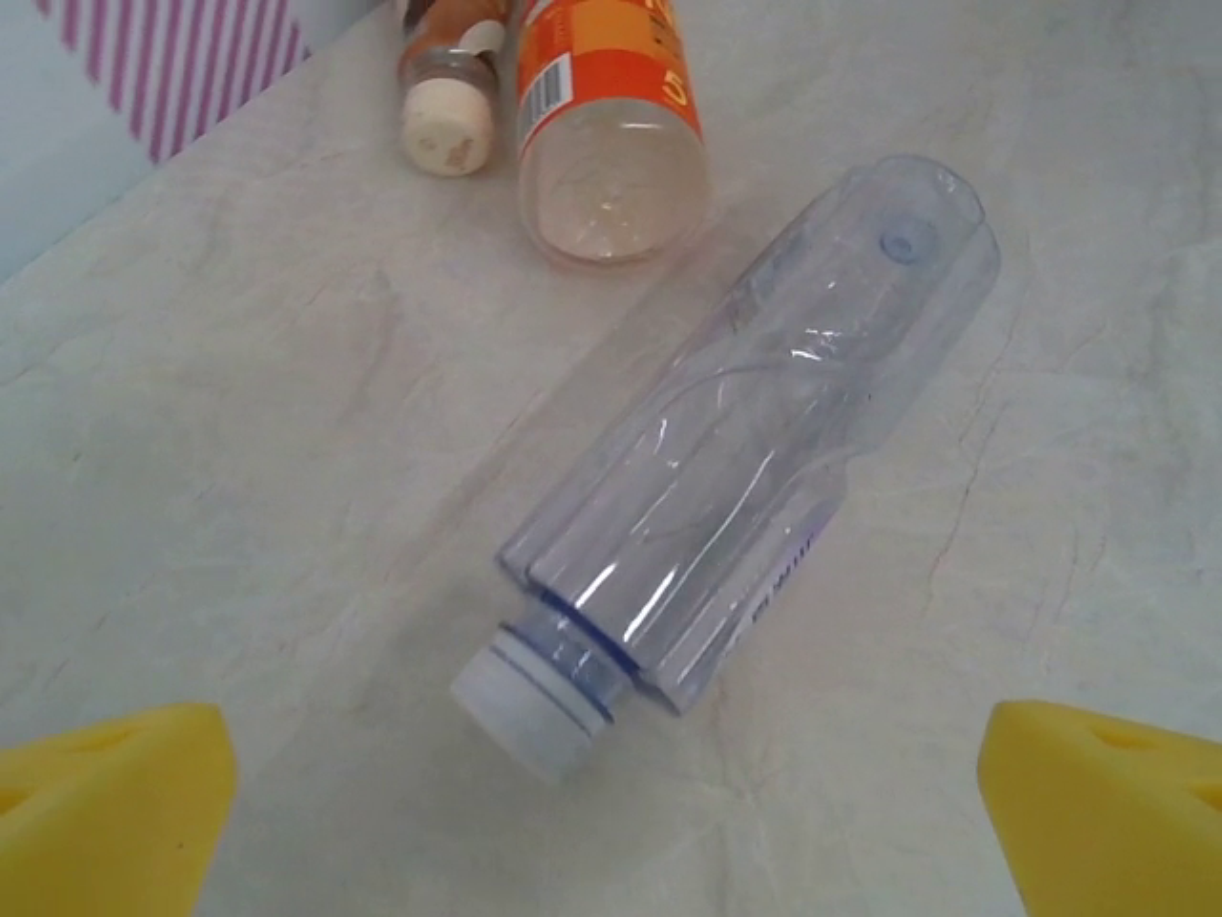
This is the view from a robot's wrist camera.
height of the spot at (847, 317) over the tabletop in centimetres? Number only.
4.9
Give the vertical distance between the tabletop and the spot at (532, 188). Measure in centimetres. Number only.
3.4
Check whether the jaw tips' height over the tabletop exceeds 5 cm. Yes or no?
Yes.
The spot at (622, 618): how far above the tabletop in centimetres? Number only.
4.9
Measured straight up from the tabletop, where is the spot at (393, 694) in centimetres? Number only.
0.0
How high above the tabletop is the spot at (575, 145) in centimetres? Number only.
5.0
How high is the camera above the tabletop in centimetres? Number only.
19.8
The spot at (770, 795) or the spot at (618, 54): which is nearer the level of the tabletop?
spot at (770, 795)
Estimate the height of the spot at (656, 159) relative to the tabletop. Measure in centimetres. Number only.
4.6
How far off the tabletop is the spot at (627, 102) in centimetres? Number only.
6.1
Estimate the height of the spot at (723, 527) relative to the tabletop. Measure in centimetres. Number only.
5.3
